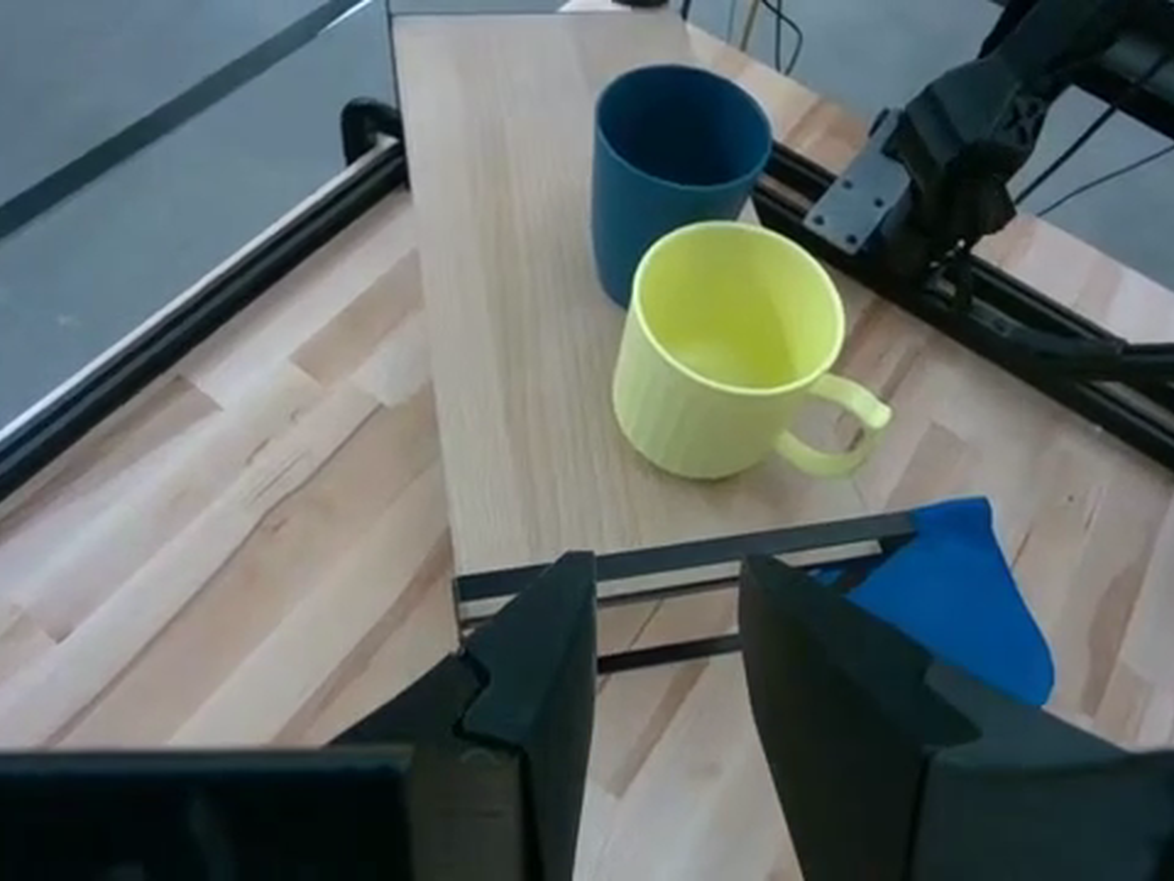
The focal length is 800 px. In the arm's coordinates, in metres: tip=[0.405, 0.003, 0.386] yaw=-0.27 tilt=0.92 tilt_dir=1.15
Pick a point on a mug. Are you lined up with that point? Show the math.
Mug: at (734, 348)
Going straight down, the gripper lands at: (489, 846)
Error right in the image: about 0.089 m
Error up in the image: about 0.198 m
Image right, in the arm's axes = (cos(yaw), sin(yaw)) = (cos(-0.27), sin(-0.27)) = (0.964, -0.267)
Image up, in the arm's axes = (-sin(yaw), cos(yaw)) = (0.267, 0.964)
Move = error right * image right + error up * image up = 0.089 * (0.964, -0.267) + 0.198 * (0.267, 0.964) = (0.139, 0.167) m
New position = tip + move = (0.405, 0.003) + (0.139, 0.167) = (0.544, 0.170) m
Distance to move = sqrt(0.139^2 + 0.167^2) = 0.217 m
Lined up (within 0.02 m)? 0.217 >= 0.02, so no
